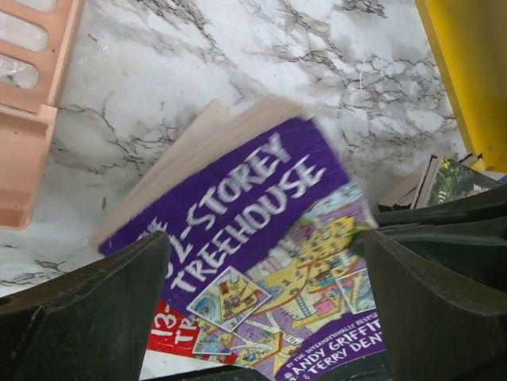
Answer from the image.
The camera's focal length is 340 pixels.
Input: What's the left-right separation from the fingertips to the purple Treehouse book seen at (261, 214)?
Output: Just about 0.4 cm to the left.
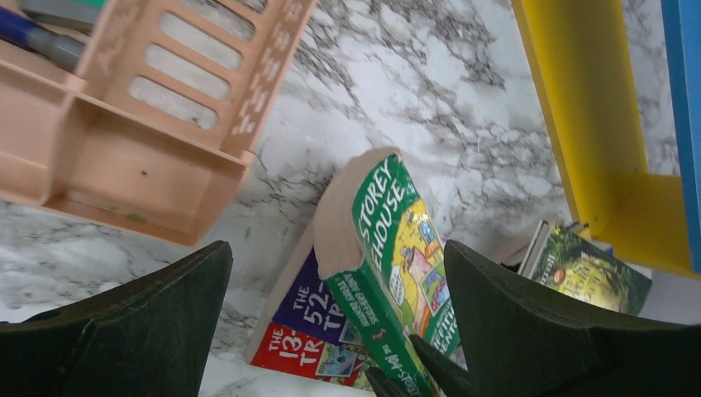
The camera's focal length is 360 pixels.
Input: What's the left-right separation from the fingertips to the red book seen at (290, 356)?
Output: Just about 4.7 cm to the left.
